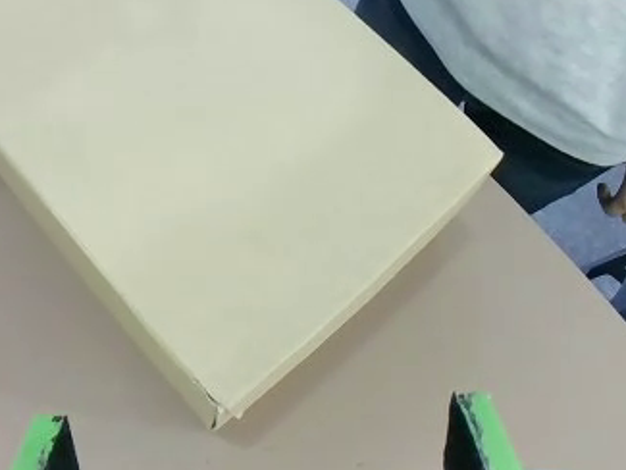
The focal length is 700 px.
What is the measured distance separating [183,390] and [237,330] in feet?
0.325

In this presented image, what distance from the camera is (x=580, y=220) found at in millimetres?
1548

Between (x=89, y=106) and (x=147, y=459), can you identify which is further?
(x=147, y=459)

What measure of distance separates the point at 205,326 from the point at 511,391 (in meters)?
0.246

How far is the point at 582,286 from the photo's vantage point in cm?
50.8

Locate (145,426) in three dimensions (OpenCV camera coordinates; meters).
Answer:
(-0.104, 0.123, 0.425)

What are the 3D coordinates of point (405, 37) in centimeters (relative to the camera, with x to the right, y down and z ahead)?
(10.2, -20.8, 72.0)

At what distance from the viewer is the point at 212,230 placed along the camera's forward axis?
1.157 feet

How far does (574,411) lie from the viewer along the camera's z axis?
18.66 inches

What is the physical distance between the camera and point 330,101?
38.9cm

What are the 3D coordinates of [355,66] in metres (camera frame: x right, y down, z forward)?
(0.026, -0.098, 0.400)

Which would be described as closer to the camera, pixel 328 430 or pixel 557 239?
pixel 328 430

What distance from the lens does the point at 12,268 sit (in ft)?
1.460

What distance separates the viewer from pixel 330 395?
0.451 meters

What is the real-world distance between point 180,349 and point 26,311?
0.167 m

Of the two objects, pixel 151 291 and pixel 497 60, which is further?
pixel 497 60

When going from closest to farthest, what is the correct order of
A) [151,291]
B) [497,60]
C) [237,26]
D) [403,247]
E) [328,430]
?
1. [151,291]
2. [403,247]
3. [237,26]
4. [328,430]
5. [497,60]

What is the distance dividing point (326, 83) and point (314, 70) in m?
0.011

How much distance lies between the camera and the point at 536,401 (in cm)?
47.2

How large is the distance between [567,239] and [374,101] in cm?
125.9

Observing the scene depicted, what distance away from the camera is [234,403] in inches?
12.74

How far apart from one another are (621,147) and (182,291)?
481 mm

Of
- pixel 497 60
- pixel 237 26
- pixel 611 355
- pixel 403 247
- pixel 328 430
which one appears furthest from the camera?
pixel 497 60
